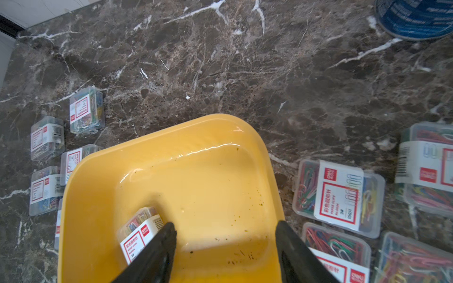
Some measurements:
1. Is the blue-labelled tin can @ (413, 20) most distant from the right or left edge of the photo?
Left
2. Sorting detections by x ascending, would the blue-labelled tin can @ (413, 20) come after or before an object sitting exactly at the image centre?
After
